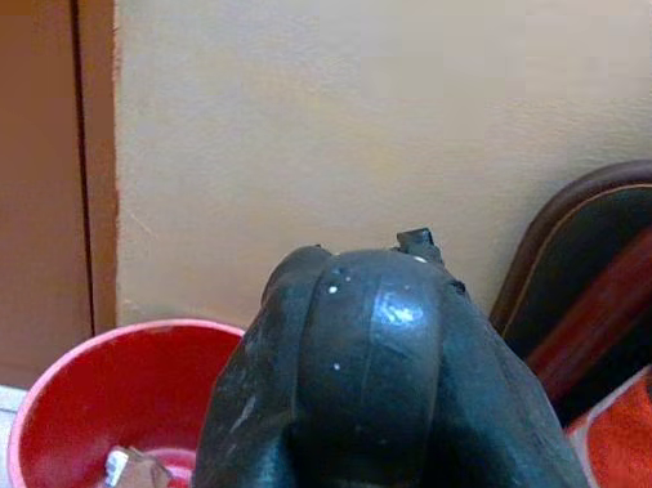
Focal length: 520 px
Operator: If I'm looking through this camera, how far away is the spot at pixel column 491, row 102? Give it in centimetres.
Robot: 46.9
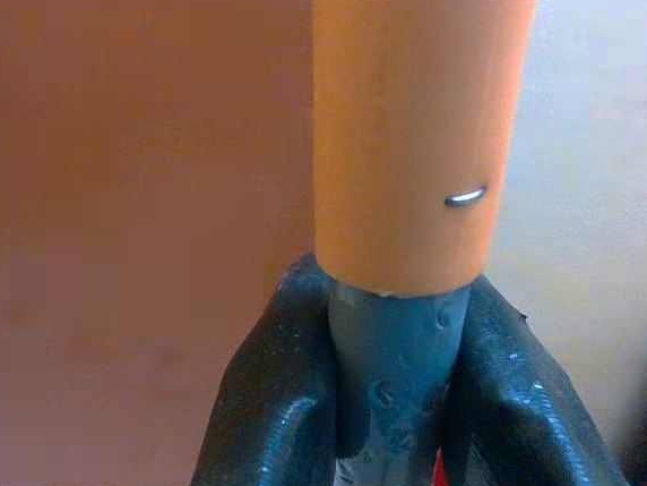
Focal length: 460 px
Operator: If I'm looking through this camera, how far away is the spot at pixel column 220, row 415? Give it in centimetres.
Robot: 6.2
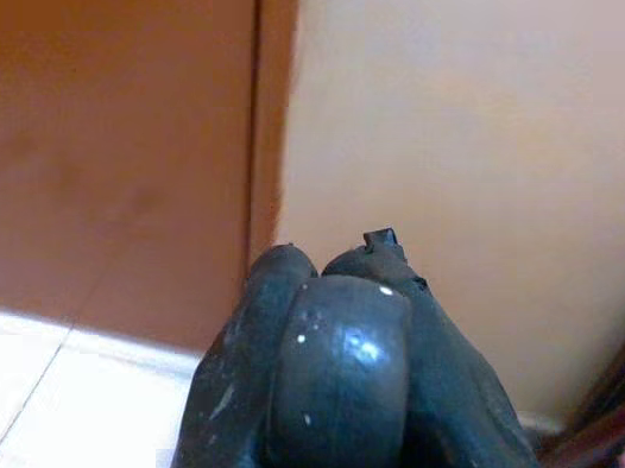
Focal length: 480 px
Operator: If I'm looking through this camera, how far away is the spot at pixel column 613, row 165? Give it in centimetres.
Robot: 48.5
